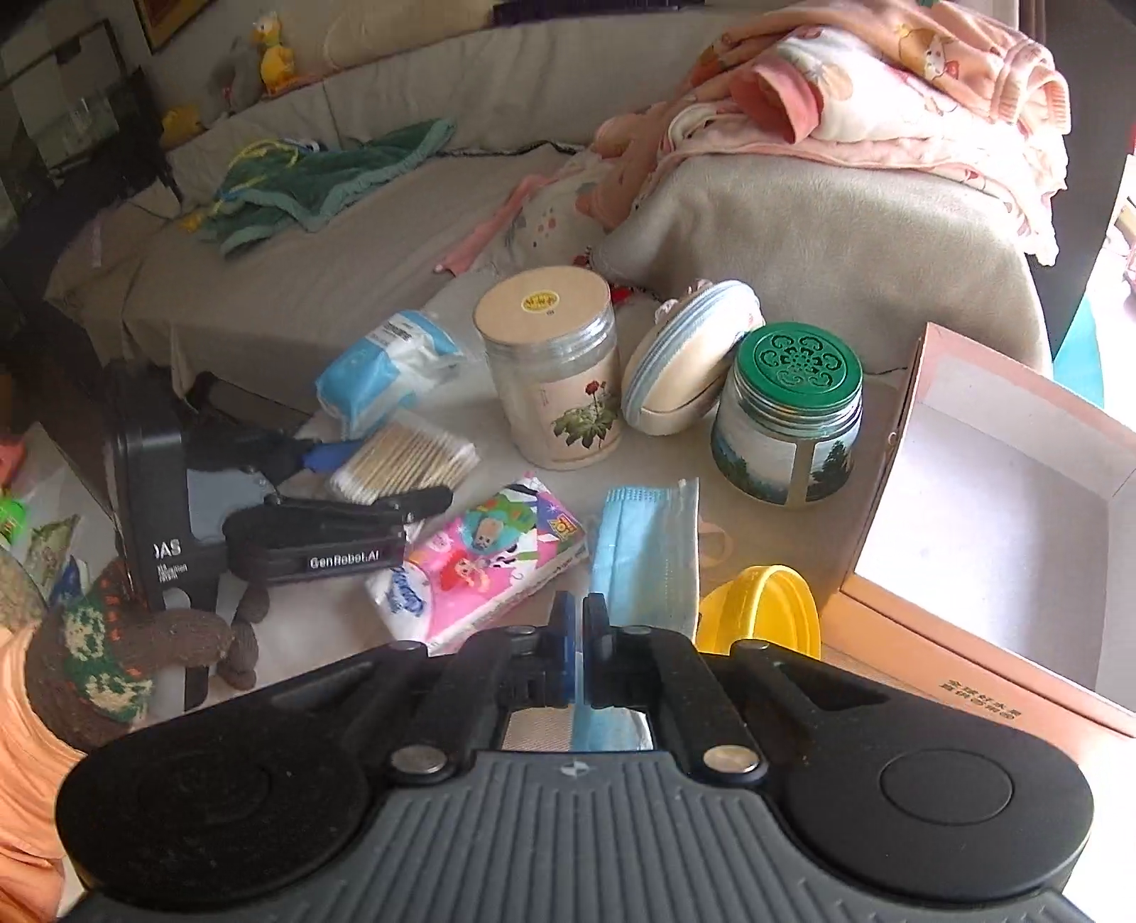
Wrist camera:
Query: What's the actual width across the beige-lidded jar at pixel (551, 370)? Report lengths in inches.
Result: That'd be about 3 in.
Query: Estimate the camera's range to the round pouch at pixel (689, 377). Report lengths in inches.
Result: 10 in from the camera.
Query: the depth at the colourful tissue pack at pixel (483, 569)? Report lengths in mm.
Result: Somewhere near 263 mm.
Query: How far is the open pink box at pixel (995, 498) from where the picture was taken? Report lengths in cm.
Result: The camera is 26 cm from the open pink box at pixel (995, 498).
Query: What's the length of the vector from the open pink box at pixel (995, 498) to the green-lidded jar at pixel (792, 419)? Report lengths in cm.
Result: Close to 17 cm.
